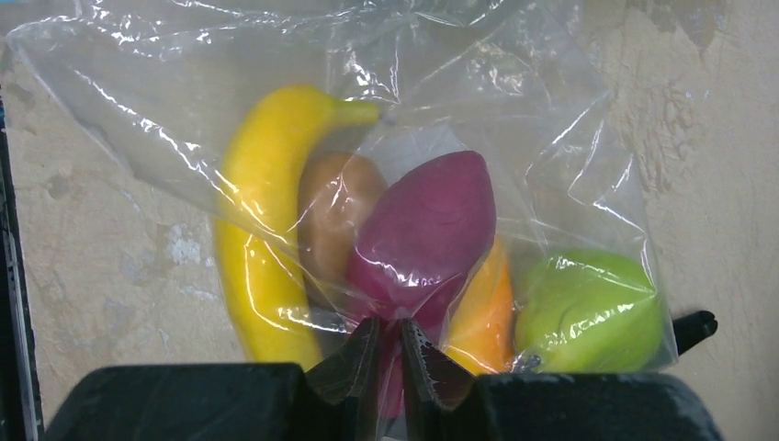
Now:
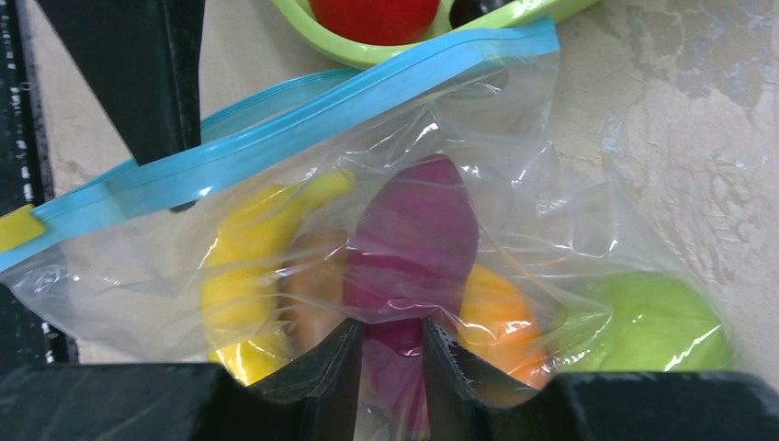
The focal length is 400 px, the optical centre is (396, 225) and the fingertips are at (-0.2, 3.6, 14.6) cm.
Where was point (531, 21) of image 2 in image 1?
out of view
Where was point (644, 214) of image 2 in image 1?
[611, 126]
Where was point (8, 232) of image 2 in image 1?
out of view
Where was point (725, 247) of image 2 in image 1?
[667, 162]
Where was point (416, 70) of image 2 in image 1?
out of view
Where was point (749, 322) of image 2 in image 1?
[675, 226]
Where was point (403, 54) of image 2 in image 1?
out of view
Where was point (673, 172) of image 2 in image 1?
[638, 92]
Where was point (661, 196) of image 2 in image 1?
[626, 111]
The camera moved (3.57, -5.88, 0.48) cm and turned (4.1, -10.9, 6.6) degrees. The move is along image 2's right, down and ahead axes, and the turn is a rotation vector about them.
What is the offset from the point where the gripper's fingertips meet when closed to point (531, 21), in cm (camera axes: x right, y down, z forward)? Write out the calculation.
In image 1: out of view, so can't triangulate
Estimated depth ~ 17.1 cm
Right of the camera = (x - centre x) * depth / focal length = (531 - 396) * 17.1 / 400 = 5.8 cm
Down from the camera = (y - centre y) * depth / focal length = (21 - 225) * 17.1 / 400 = -8.7 cm
From the fingertips = (right, down, depth) - fingertips = (5.8, -8.7, 17.1) - (-0.2, 3.6, 14.6) = (6.0, -12.3, 2.5) cm
Is that point where the fingertips would close? no
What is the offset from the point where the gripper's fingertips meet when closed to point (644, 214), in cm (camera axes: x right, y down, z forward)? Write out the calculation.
In image 1: (611, 126)
Lens distortion: small
Without the rotation = (611, 126) rotated by (-4.1, 10.9, -6.6) degrees = (703, 114)
Parallax in y = 114 - 214 = -100 px
Pixels from centre = 114 - 225 = -111 px
Depth = (focal length * move down - pixels from centre * move ahead) / parallax = (400 * (-5.88) - (-111) * 0.48) / (-100) = (-2352 - (-53.28)) / (-100) = -2298.72 / (-100) = 23.0 cm
Right of the camera = (x - centre x) * depth / focal length = (644 - 396) * 23.0 / 400 = 14.3 cm
Down from the camera = (y - centre y) * depth / focal length = (214 - 225) * 23.0 / 400 = -0.6 cm
From the fingertips = (right, down, depth) - fingertips = (14.3, -0.6, 23.0) - (-0.2, 3.6, 14.6) = (14.5, -4.2, 8.4) cm
Is that point where the fingertips would close? no
